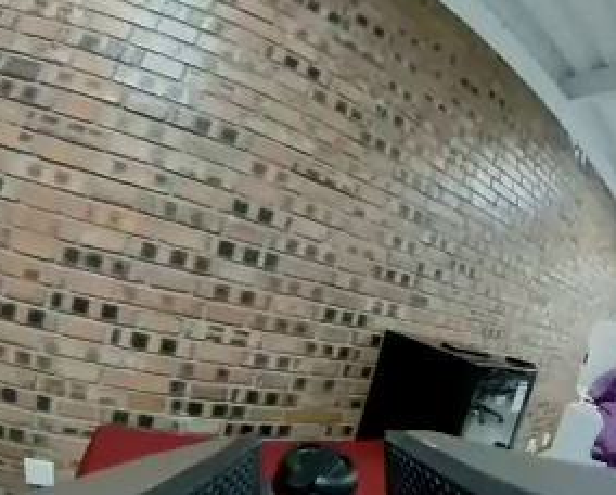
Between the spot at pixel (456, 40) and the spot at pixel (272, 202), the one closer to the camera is the spot at pixel (272, 202).
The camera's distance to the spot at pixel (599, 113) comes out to 198 centimeters.
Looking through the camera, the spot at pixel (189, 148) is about 84 centimeters away.
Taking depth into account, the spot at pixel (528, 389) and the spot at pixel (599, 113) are 248 centimeters apart.
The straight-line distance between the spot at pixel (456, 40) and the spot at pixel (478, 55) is 16 centimeters.
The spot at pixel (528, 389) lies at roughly 90 centimeters from the camera.
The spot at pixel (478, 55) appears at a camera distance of 133 centimeters.
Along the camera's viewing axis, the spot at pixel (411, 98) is 115 centimeters out.
